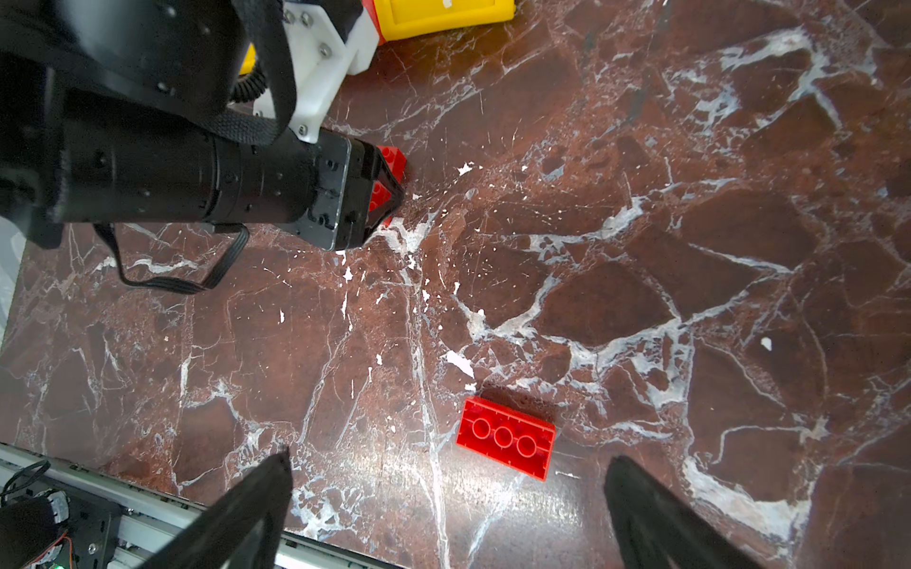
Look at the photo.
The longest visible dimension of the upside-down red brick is 0.065 metres.
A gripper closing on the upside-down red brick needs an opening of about 0.035 metres.
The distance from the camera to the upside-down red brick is 0.225 metres.
